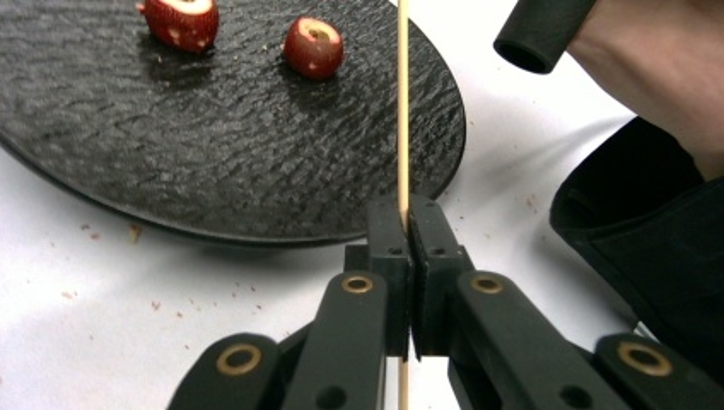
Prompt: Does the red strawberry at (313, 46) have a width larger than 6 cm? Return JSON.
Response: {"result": false}

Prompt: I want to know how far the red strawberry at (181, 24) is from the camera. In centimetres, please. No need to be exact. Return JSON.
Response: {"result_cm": 15}

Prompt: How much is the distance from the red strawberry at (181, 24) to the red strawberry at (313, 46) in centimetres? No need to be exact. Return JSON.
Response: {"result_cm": 6}

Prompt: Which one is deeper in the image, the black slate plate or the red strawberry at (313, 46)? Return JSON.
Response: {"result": "red strawberry"}

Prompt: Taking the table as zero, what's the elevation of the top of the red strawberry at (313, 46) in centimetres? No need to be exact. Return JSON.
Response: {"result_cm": 3}

